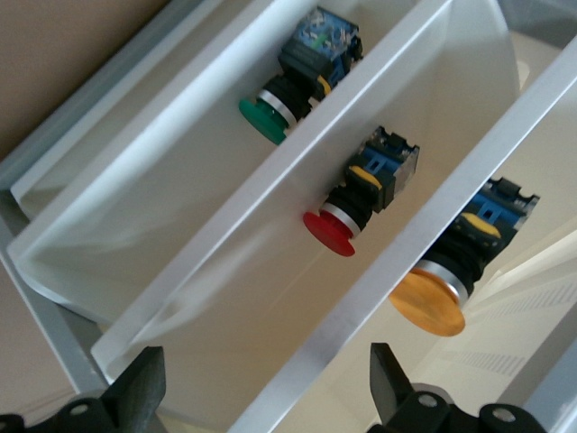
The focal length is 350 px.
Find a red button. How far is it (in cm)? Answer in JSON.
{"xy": [329, 233], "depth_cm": 19.7}
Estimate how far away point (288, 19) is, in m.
0.189
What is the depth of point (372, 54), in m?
0.167
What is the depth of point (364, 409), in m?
0.330
